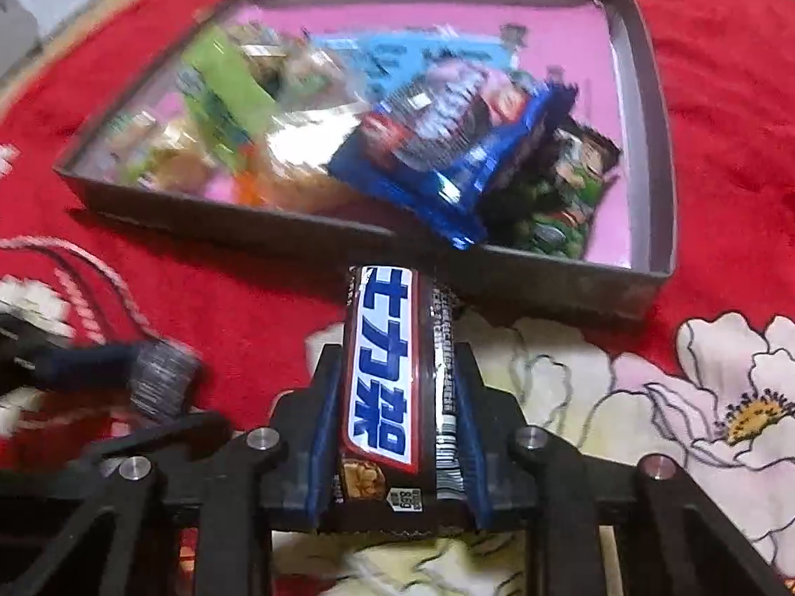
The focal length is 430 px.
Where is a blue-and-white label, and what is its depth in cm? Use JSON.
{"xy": [382, 421], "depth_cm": 9.3}
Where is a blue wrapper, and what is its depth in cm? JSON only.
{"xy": [448, 137], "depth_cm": 12.1}
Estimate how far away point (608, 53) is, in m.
0.207
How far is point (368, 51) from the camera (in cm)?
24.4
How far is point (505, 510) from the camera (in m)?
0.065
